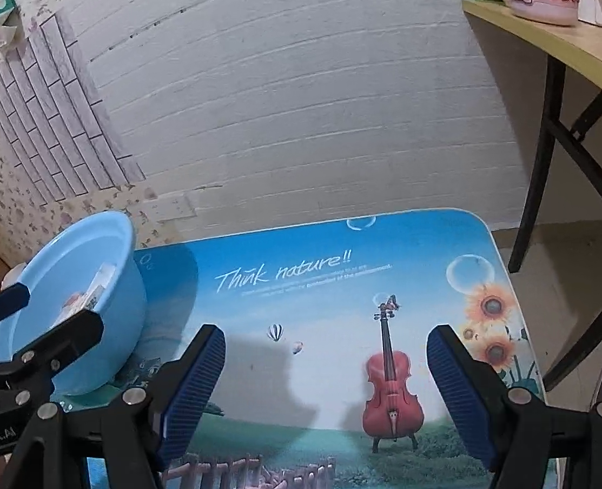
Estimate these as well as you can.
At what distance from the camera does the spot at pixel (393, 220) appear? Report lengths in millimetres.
Approximately 371 millimetres.
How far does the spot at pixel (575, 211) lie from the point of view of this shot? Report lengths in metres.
I'd estimate 0.779 metres.
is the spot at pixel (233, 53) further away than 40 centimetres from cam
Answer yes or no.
Yes.
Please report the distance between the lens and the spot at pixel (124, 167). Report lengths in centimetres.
Approximately 89.7 centimetres.
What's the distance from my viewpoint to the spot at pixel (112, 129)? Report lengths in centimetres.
Approximately 79.9 centimetres.
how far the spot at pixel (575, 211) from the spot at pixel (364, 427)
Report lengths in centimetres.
My estimate is 101.9 centimetres.
